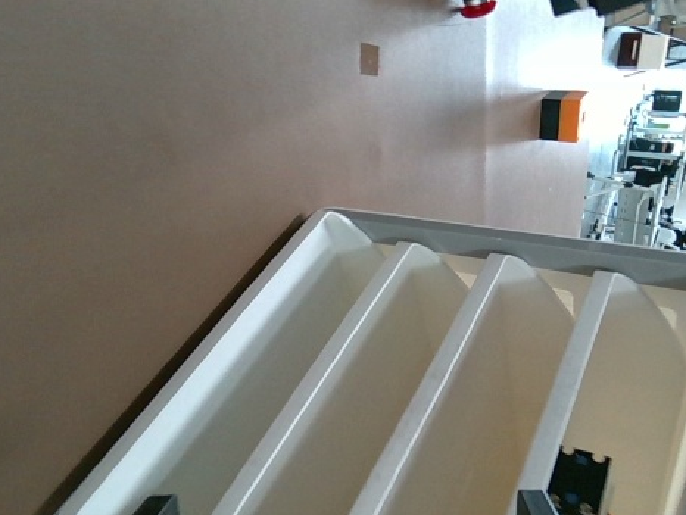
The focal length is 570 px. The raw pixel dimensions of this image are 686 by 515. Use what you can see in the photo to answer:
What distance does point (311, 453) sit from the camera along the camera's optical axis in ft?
1.032

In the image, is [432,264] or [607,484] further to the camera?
[432,264]

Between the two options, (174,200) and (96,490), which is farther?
(174,200)

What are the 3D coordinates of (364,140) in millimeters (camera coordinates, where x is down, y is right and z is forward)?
(-99, 19, 493)

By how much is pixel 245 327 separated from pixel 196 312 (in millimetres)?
31

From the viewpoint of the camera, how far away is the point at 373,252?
1.398 ft

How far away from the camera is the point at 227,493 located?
282mm

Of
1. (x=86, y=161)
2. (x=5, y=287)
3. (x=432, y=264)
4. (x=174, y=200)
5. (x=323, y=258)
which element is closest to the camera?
(x=5, y=287)

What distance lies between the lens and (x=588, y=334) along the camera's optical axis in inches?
11.79

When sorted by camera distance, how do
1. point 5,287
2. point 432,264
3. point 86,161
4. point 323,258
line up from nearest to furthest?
point 5,287, point 86,161, point 432,264, point 323,258

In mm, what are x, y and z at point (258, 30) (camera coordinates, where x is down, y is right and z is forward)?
(-141, -52, 367)

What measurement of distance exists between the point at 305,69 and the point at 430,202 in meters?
0.262

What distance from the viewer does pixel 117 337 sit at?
1.023 feet

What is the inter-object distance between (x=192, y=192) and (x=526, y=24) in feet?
2.183

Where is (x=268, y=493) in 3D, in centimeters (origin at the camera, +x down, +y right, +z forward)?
(12.4, -3.9, 29.5)

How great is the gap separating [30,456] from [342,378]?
162 mm

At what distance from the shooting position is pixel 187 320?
353 millimetres

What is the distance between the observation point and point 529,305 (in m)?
0.371

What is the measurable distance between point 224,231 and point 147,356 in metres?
0.089

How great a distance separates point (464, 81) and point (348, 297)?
34.4 centimetres

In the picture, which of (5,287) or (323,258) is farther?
(323,258)

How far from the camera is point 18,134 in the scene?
25.7 centimetres

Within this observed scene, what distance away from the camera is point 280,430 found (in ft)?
0.996
